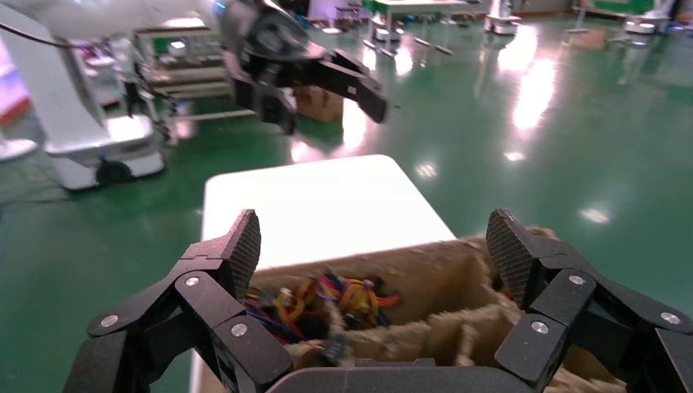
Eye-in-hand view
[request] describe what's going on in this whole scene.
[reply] a black two-fingered gripper is held over a brown divided box with bundles of colorful wires in it, next to a white tabletop. another robot arm with a dark gripper reaches in from the upper left. the room behind has a glossy green floor with bright light reflections, plus blurry white equipment and tables.
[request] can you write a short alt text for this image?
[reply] a wrist camera view of a black gripper above a divided box of colorful wires, in a room with a shiny green floor.
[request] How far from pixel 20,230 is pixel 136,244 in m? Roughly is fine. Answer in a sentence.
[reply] I get 0.6 metres.
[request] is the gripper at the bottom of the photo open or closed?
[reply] it's open, with its two black fingers spread well apart.
